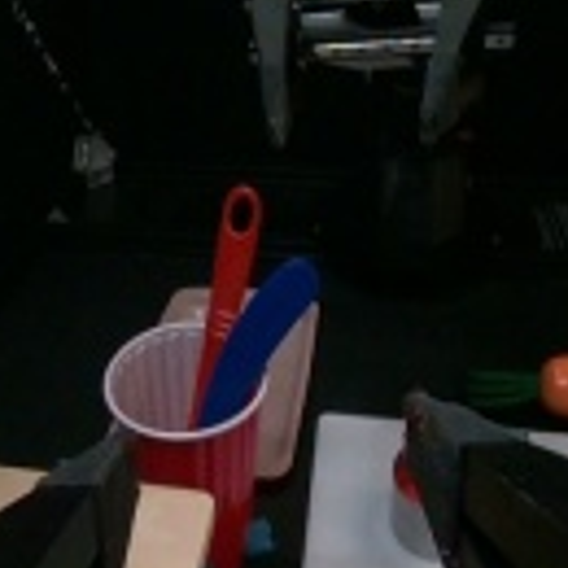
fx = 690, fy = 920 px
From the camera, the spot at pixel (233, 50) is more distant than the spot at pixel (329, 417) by 337 mm.
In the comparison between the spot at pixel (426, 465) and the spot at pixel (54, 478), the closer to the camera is the spot at pixel (54, 478).
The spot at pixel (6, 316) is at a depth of 660 mm.
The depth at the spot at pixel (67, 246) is 765 mm.
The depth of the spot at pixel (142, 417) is 414 mm.
